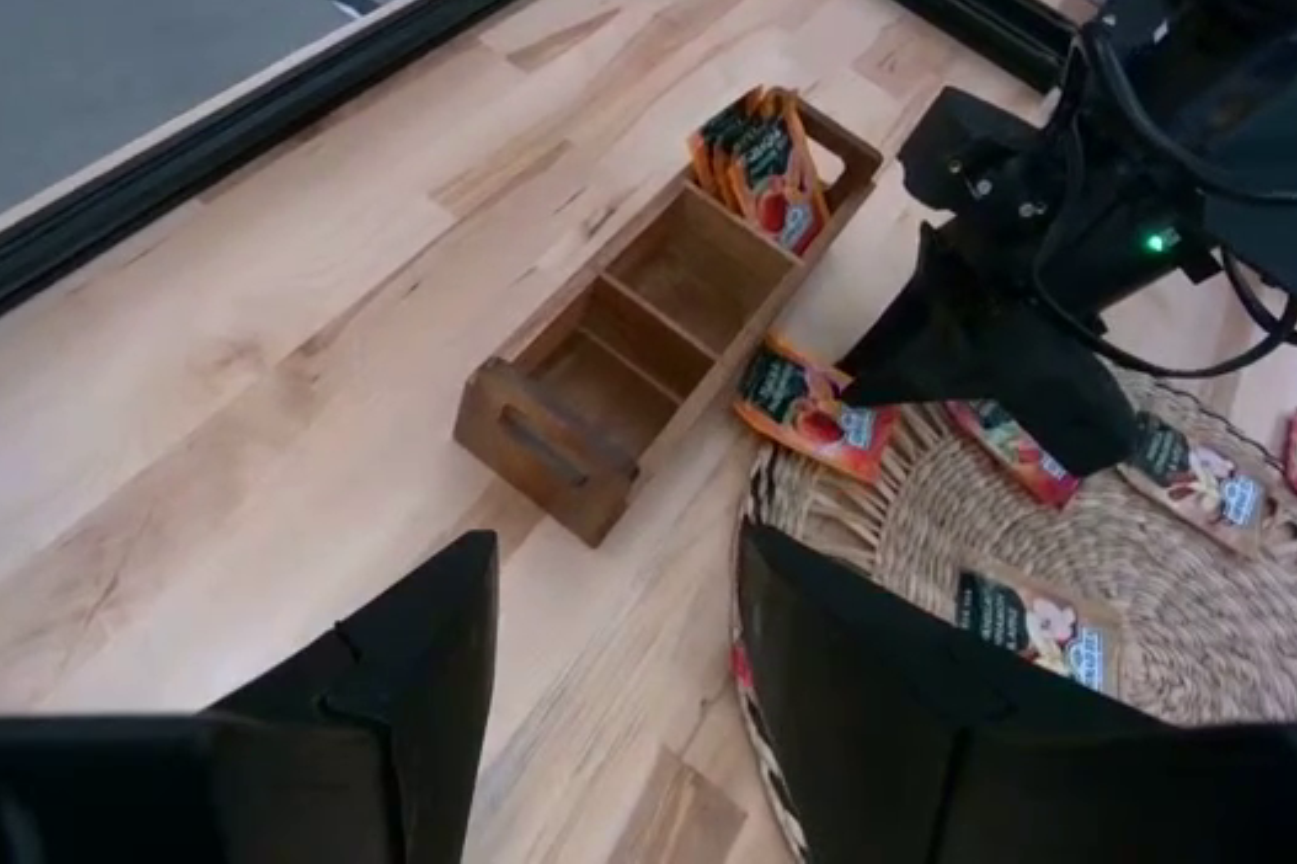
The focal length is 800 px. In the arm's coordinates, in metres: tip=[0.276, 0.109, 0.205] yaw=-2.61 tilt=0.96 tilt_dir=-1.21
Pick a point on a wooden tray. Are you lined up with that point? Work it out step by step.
Wooden tray: at (663, 338)
Where the gripper would land if lowered straight down: (444, 808)
Offset right in the picture ≈ 0.076 m
Offset up in the picture ≈ 0.182 m
Picture right, in the arm's axes = (cos(yaw), sin(yaw)) = (cos(-2.61), sin(-2.61)) = (-0.862, -0.507)
Picture up, in the arm's axes = (-sin(yaw), cos(yaw)) = (0.507, -0.862)
Move = offset right × picture right + offset up × picture up = 0.076 × (-0.862, -0.507) + 0.182 × (0.507, -0.862) = (0.027, -0.195) m
Target = tip + move = (0.276, 0.109) + (0.027, -0.195) = (0.303, -0.086) m
Length of the move = √(0.027² + (-0.195)²) = 0.197 m
Lined up (within 0.02 m)? 0.197 ≥ 0.02, so no
